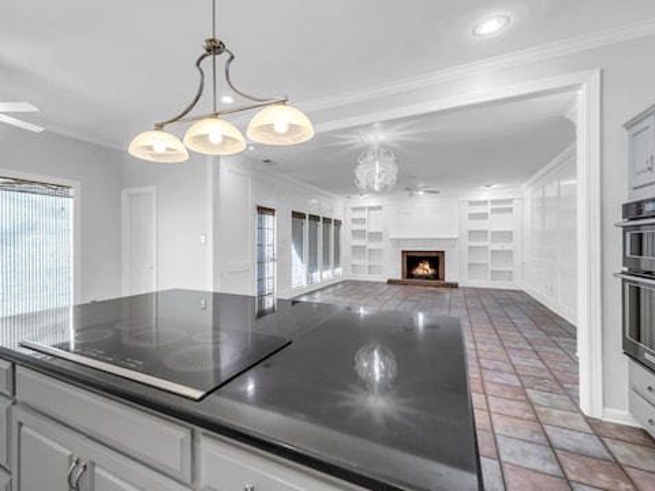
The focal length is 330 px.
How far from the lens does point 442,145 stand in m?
4.88

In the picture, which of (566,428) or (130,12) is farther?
(566,428)

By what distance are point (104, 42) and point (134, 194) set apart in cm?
281

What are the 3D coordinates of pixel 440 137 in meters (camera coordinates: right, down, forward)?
(1.40, -1.39, 4.50)

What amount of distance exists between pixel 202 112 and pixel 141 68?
874 millimetres

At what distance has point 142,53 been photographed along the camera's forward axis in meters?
2.41

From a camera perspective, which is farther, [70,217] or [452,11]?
[70,217]

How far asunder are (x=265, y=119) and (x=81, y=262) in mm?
4158

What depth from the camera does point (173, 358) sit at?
102cm

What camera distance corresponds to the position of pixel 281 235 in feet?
20.9

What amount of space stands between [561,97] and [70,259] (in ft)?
19.0

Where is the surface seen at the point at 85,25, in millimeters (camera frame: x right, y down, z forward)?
(-1623, -1475, 2034)

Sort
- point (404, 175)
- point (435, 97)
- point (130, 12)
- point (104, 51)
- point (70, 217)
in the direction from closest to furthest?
point (130, 12) < point (104, 51) < point (435, 97) < point (70, 217) < point (404, 175)

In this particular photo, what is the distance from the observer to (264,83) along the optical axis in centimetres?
296

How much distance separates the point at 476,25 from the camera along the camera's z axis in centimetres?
234

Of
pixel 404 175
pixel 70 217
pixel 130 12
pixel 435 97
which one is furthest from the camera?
pixel 404 175

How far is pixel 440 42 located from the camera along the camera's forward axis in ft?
8.22

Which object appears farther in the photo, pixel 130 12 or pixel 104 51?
pixel 104 51

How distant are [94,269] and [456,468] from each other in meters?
5.09

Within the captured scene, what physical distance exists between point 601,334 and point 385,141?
3079mm

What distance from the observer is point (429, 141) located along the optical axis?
15.3ft

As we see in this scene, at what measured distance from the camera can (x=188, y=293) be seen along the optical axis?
89.0 inches

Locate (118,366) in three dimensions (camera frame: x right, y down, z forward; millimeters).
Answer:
(-627, 360, 921)
